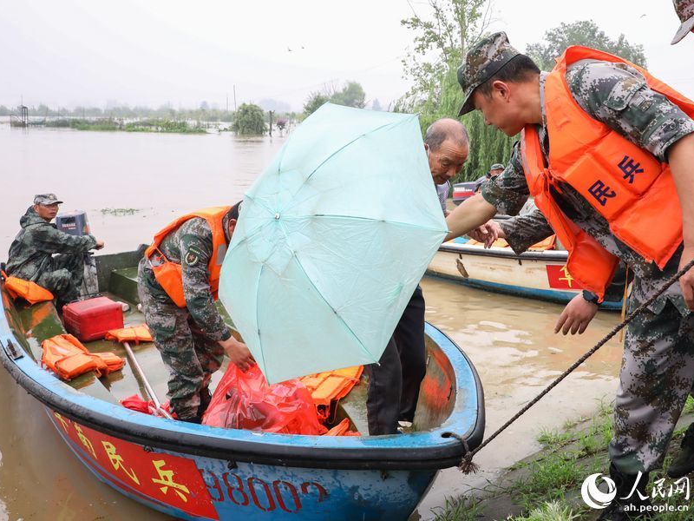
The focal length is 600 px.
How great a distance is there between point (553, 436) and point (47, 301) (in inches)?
190

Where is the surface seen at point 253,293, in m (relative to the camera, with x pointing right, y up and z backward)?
(-0.37, -0.13, -2.41)

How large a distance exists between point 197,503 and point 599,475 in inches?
80.8

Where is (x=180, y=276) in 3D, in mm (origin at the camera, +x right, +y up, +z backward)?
(-955, -92, -3452)

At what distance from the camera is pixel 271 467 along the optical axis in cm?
278

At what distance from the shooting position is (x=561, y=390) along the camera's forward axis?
479 centimetres

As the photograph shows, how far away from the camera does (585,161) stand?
212 centimetres

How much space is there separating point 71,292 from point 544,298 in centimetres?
543

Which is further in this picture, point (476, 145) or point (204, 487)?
point (476, 145)

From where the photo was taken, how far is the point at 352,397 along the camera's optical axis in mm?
4332

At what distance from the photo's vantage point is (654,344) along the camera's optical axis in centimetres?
224

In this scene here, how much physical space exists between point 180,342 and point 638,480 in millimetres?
2543

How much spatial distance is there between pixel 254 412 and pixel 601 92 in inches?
98.5

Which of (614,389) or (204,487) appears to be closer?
(204,487)

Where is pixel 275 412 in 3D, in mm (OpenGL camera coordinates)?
(-416, -886, -3479)

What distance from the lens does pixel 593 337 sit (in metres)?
6.15

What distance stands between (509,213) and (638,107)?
92 cm

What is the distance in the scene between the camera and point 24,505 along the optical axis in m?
3.90

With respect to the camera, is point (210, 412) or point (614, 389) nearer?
point (210, 412)

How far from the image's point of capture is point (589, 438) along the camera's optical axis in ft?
11.3

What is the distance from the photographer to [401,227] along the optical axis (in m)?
2.33

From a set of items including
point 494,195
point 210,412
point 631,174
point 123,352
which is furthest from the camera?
point 123,352

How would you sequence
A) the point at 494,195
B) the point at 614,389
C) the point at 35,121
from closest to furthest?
1. the point at 494,195
2. the point at 614,389
3. the point at 35,121
